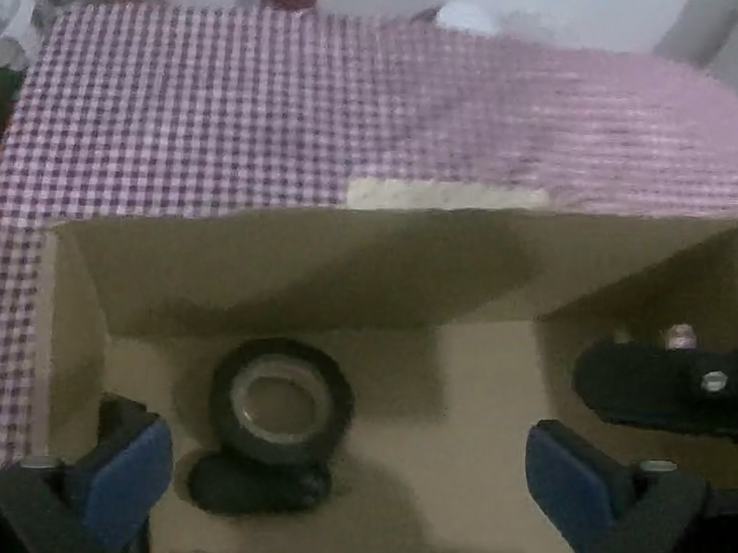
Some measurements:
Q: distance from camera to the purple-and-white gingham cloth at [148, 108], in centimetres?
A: 38.1 centimetres
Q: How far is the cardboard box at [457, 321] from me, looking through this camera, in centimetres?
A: 34.9 centimetres
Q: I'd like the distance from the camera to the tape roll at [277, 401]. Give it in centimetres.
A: 31.3 centimetres
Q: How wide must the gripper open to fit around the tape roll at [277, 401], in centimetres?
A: 6.5 centimetres
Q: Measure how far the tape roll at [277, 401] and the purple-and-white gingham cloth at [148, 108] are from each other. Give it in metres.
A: 0.186 metres
